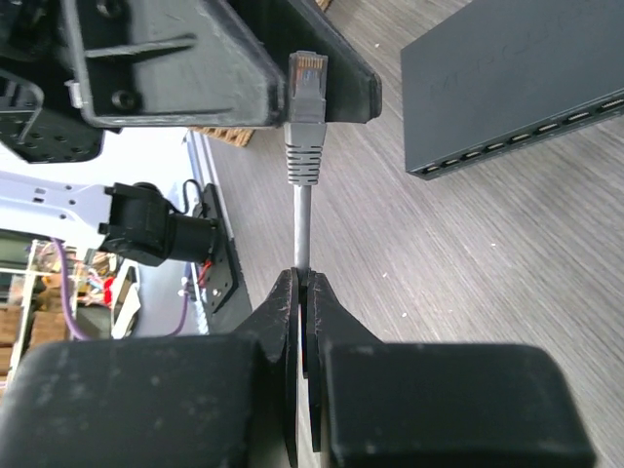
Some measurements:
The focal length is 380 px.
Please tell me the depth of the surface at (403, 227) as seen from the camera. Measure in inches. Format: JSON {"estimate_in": 11.1}
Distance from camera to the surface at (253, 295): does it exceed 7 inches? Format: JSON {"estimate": true}
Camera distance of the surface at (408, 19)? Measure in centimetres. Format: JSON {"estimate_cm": 31.8}
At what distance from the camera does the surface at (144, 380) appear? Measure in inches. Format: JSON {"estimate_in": 1.3}
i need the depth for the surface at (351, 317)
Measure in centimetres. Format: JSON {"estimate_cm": 9.4}
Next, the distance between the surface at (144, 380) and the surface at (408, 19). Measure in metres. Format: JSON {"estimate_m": 0.358}
